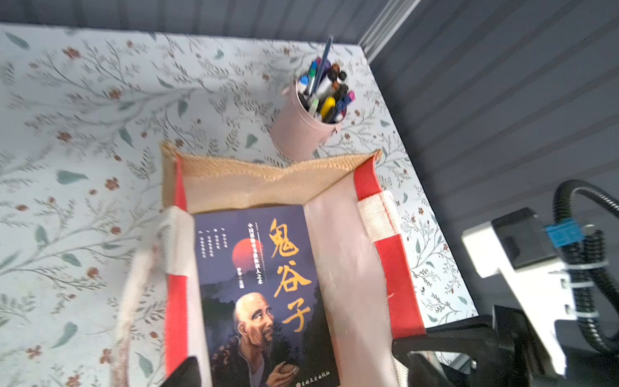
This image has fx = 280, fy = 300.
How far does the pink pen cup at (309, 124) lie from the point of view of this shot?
432 millimetres
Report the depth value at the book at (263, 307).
291 millimetres
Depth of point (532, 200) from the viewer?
510 millimetres
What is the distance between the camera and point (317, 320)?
312 millimetres
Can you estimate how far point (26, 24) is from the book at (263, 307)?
508 millimetres
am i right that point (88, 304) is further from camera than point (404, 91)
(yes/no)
no
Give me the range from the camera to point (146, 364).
314 millimetres
